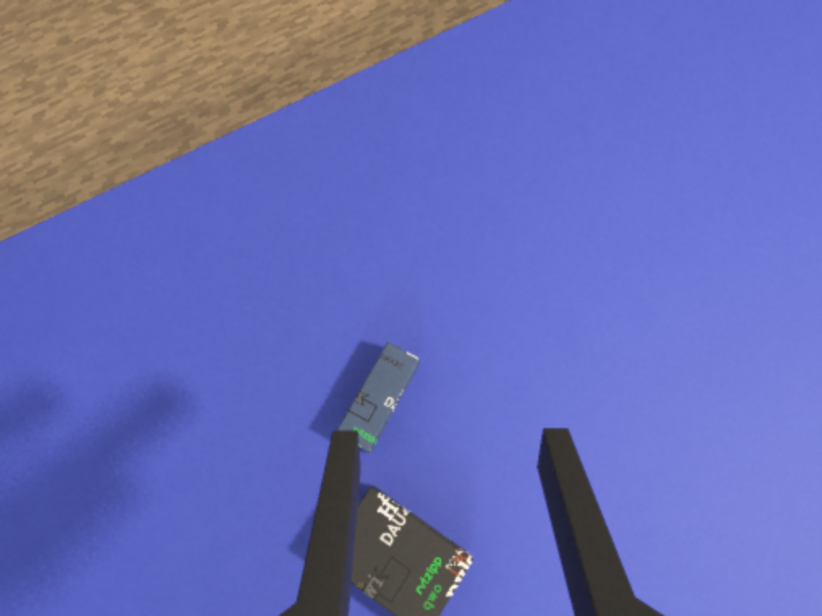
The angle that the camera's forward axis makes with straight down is 16 degrees.
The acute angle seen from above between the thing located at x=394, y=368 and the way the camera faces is 32 degrees.
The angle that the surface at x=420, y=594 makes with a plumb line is 90 degrees.
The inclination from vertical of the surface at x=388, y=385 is 90 degrees.
